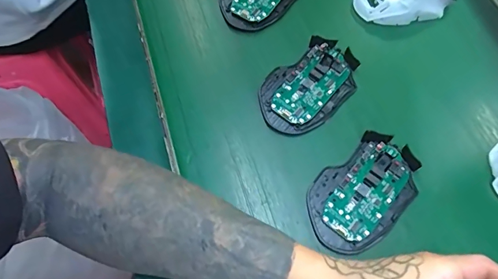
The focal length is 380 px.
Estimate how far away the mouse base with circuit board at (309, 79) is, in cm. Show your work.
Opposite edges: (266, 124), (350, 51)
True span: about 11.4 cm
Span in the image = sqrt((350 - 266)^2 + (124 - 51)^2) = 111 px
Depth = focal length * true span / span in the image = 380 * 11.4 / 111 = 39.0 cm
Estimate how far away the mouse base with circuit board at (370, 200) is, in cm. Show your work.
Opposite edges: (316, 237), (411, 151)
True span: about 11.5 cm
Span in the image = sqrt((411 - 316)^2 + (237 - 151)^2) = 128 px
Depth = focal length * true span / span in the image = 380 * 11.5 / 128 = 34.1 cm
